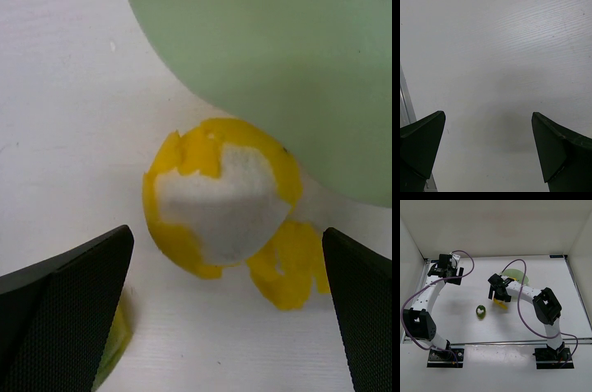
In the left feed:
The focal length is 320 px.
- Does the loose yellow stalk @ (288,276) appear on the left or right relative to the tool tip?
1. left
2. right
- 2.
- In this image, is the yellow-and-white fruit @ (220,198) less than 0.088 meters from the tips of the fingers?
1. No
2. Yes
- 2.
